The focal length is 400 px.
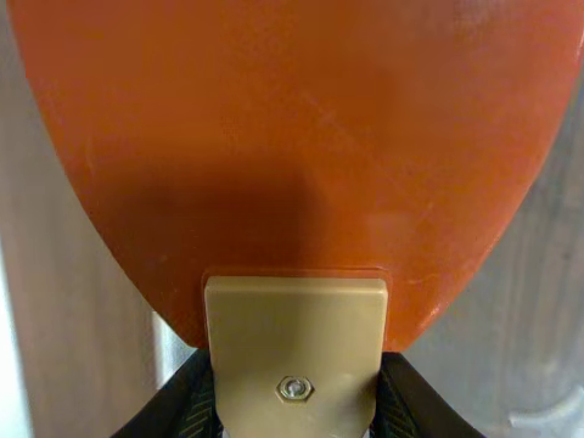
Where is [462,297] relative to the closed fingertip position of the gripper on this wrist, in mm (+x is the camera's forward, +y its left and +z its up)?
(106, -87, -6)

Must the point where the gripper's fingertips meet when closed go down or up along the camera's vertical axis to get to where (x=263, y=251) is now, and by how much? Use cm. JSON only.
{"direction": "up", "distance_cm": 2.8}

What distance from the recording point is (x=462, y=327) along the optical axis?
8.03 inches

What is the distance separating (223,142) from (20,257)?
1.109 feet

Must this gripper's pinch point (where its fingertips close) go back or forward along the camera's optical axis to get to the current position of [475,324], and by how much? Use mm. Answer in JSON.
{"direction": "forward", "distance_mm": 106}

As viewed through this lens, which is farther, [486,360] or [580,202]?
[486,360]

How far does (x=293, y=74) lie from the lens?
7.3cm

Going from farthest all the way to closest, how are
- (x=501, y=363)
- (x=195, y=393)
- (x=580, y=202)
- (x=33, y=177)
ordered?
(x=33, y=177)
(x=501, y=363)
(x=580, y=202)
(x=195, y=393)

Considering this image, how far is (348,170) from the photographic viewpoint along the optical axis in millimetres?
76

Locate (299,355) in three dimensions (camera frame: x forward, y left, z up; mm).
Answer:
(80, -2, -28)

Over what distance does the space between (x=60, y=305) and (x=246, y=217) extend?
316 mm

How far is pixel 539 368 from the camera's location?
0.635 feet

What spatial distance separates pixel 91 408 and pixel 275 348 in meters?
0.342

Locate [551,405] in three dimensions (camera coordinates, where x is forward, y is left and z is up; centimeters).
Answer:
(19.5, -13.2, -9.5)

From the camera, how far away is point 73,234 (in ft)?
0.990

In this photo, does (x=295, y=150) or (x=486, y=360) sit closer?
(x=295, y=150)

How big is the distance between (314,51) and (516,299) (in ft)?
0.573

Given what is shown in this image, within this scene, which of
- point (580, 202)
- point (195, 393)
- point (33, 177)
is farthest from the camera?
point (33, 177)

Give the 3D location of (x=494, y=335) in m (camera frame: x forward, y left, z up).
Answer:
(0.199, -0.104, -0.059)

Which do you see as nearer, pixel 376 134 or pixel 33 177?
pixel 376 134

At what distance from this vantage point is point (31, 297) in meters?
0.339

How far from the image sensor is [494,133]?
74 mm

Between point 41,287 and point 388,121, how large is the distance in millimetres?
351

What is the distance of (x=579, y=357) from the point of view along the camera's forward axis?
0.609 ft

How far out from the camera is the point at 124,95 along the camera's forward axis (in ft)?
0.246

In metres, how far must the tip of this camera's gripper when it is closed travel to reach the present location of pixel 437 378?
0.155
